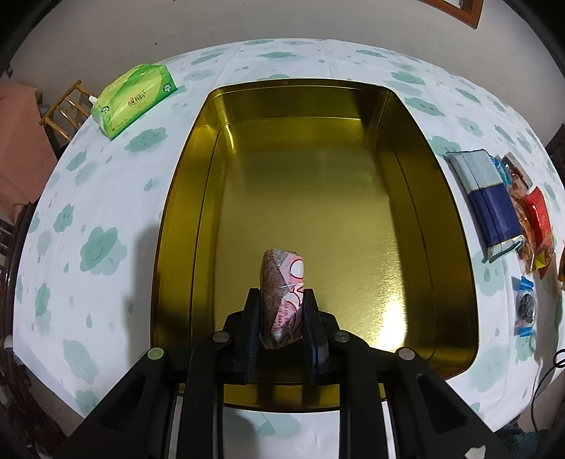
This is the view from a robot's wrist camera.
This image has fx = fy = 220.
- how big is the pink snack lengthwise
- 4.9 centimeters
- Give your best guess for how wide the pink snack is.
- 2.1 centimeters
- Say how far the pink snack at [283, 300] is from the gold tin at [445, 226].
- 11.3 centimeters
